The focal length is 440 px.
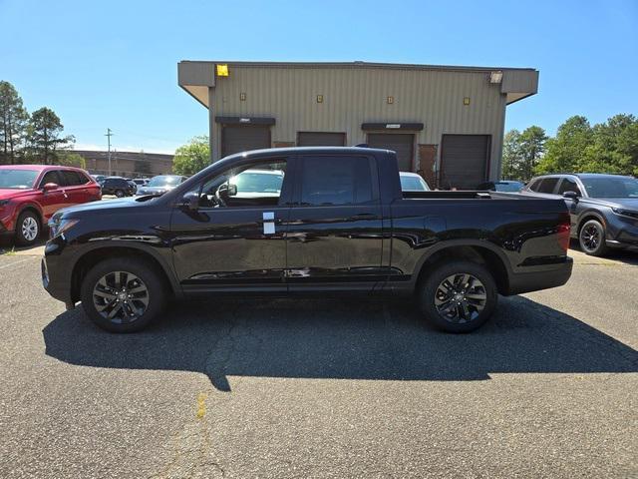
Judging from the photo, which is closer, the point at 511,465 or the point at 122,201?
the point at 511,465

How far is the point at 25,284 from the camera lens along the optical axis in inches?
245

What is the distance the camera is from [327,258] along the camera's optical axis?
4.34 metres

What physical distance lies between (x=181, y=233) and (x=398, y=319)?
8.14 feet

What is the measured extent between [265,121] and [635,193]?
1245 cm

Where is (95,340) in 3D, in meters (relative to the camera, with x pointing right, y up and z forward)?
(-2.15, -0.97, 4.23)

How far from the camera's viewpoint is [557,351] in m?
4.11

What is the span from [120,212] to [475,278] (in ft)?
11.7

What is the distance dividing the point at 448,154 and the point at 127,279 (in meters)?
15.9

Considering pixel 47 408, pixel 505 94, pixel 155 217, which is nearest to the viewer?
pixel 47 408

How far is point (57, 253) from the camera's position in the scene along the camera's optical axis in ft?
14.2

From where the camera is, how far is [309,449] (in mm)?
2617

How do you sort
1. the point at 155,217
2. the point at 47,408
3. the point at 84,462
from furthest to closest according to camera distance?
the point at 155,217, the point at 47,408, the point at 84,462

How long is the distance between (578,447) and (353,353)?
1.83m

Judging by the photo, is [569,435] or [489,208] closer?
[569,435]

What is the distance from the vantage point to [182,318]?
4863mm

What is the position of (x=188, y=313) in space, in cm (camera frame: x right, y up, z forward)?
(-149, -85, 504)

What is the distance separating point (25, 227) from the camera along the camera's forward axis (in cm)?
936

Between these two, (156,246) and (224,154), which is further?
(224,154)

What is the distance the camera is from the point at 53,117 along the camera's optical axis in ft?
253

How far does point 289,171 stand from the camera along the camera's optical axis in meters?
4.42

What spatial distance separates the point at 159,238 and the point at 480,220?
316 centimetres

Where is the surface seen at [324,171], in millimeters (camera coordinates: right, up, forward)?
(55, 687, 4426)
